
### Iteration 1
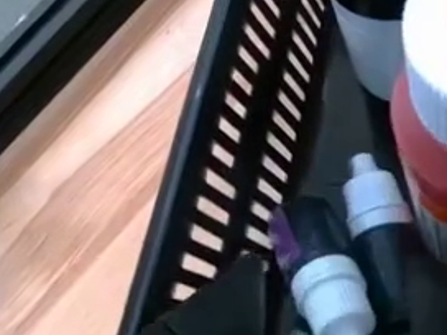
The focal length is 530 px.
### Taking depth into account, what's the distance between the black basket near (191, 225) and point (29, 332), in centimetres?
9.4 cm


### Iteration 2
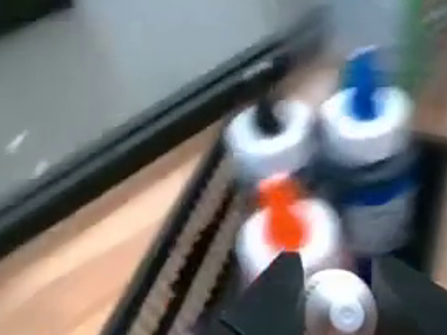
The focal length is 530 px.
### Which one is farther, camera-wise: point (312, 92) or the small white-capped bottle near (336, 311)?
point (312, 92)

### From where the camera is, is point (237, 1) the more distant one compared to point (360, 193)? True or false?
true

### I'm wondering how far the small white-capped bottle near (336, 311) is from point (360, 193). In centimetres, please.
10.5 cm


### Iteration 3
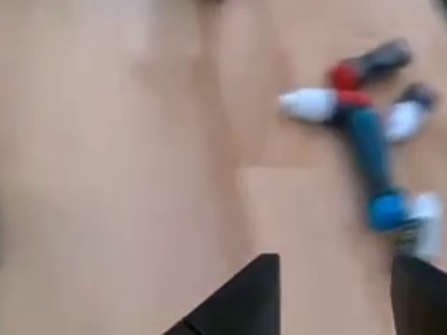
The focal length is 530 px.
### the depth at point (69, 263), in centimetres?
20.6 cm

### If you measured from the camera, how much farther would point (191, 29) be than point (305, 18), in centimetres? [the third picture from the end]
4.2 cm


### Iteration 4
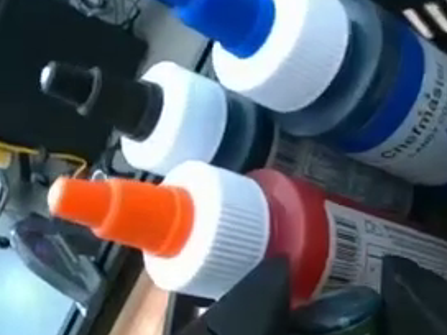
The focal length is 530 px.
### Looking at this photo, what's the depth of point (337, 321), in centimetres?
9.3 cm

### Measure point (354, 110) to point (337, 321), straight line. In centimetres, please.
4.4 cm

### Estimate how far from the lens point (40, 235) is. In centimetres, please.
33.5 cm

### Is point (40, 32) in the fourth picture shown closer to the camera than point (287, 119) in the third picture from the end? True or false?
false

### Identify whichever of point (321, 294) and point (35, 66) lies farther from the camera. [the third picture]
point (35, 66)

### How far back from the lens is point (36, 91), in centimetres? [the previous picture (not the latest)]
26.1 cm

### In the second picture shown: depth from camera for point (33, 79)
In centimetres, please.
197.0 cm

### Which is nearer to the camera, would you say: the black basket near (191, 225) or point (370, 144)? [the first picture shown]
the black basket near (191, 225)

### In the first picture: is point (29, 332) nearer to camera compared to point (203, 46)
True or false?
false

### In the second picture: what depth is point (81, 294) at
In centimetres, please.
27.9 cm

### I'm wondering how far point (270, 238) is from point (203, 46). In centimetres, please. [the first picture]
5.3 cm

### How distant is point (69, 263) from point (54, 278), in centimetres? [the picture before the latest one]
0.8 cm

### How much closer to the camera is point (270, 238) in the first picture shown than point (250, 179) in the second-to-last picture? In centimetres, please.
10.8 cm

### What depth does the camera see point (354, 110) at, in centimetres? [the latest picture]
11.1 cm

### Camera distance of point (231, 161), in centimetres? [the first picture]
14.2 cm

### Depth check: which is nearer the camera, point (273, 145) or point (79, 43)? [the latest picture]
point (273, 145)

